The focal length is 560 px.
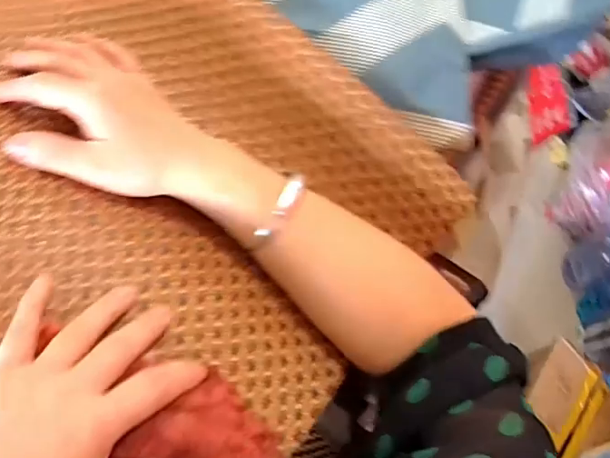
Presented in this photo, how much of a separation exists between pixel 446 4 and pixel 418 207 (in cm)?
19.3

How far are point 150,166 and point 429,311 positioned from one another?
7.61 inches

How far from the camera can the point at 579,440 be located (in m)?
1.174

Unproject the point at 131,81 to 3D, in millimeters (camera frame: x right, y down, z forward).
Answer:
(-104, -94, 330)

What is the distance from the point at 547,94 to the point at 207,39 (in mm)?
971

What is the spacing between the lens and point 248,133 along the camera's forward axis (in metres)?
0.400

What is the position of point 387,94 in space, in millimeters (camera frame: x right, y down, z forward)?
(70, -103, 431)

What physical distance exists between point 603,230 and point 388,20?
1593mm

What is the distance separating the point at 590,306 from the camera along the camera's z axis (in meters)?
1.765

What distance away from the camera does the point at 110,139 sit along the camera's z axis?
0.314 m

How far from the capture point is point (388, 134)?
1.309 feet

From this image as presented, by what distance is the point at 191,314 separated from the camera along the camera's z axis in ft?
1.080

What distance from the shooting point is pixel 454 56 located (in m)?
0.448

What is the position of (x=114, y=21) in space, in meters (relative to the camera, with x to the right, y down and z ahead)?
(-0.132, -0.157, 0.379)

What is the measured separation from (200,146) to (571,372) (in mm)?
1254

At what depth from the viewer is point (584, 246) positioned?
1.790 m

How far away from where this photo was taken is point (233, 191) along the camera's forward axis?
1.098 feet
